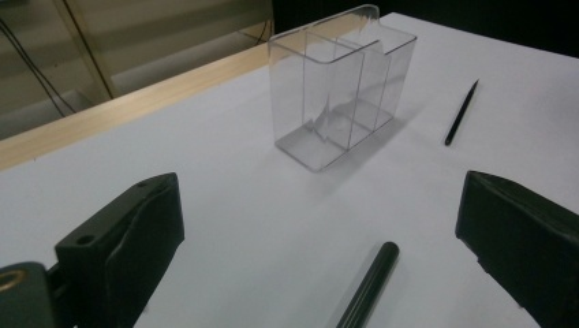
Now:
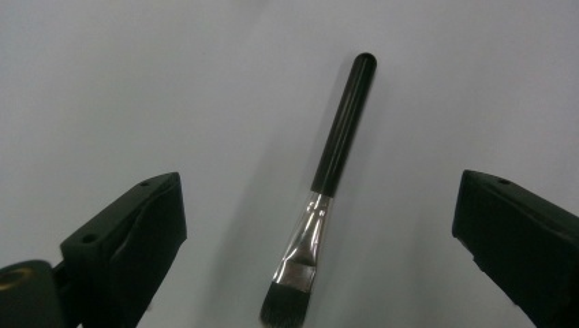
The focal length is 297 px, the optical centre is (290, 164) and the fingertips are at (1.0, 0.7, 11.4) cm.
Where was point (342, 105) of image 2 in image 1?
[367, 276]
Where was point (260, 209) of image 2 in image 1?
out of view
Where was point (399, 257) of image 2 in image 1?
out of view
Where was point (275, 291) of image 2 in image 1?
out of view
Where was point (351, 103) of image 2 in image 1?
[376, 274]
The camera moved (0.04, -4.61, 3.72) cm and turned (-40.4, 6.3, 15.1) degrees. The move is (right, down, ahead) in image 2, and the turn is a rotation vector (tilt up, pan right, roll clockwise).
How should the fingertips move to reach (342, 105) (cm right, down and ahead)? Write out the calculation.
Same point in image 1: (367, 276)
Lens distortion: small
Without the rotation = (367, 276) rotated by (40.4, -6.3, -15.1) degrees = (330, 40)
Shift in y = 40 - 105 = -65 px
Pixels from centre = 40 - 164 = -124 px
Depth = (focal length * move down - pixels from centre * move ahead) / shift = (297 * (-4.61) - (-124) * 3.72) / (-65) = (-1369.17 - (-461.28)) / (-65) = -907.89 / (-65) = 14.0 cm
Right of the camera = (x - centre x) * depth / focal length = (342 - 290) * 14.0 / 297 = 2.5 cm
Down from the camera = (y - centre y) * depth / focal length = (105 - 164) * 14.0 / 297 = -2.8 cm
Offset = (right, down, depth) - fingertips = (2.5, -2.8, 14.0) - (1.0, 0.7, 11.4) = (1.5, -3.5, 2.6) cm
If I closed now, would that point be between the fingertips? no
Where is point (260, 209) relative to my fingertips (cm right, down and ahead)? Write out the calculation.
Same point in image 1: out of view, so can't triangulate
Estimated depth ≈ 14.8 cm
Right of the camera = (x - centre x) * depth / focal length = (260 - 290) * 14.8 / 297 = -1.5 cm
Down from the camera = (y - centre y) * depth / focal length = (209 - 164) * 14.8 / 297 = 2.2 cm
Offset = (right, down, depth) - fingertips = (-1.5, 2.2, 14.8) - (1.0, 0.7, 11.4) = (-2.5, 1.5, 3.4) cm
If I closed now, would that point be between the fingertips? no
